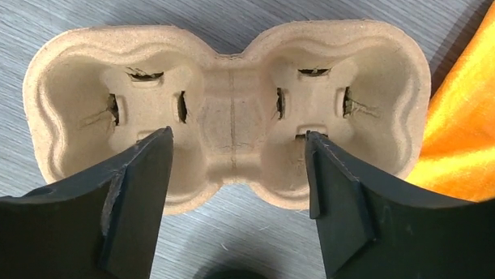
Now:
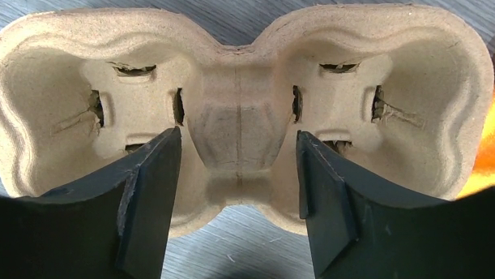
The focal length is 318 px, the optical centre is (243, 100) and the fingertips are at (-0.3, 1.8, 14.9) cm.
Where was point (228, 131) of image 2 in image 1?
[224, 121]
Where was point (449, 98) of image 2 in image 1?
[398, 92]
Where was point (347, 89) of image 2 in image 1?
[322, 90]
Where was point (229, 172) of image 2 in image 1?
[225, 156]
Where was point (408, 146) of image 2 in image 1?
[372, 135]
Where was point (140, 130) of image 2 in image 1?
[149, 127]
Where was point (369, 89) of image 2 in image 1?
[340, 90]
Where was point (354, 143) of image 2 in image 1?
[330, 136]
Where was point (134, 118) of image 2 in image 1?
[144, 117]
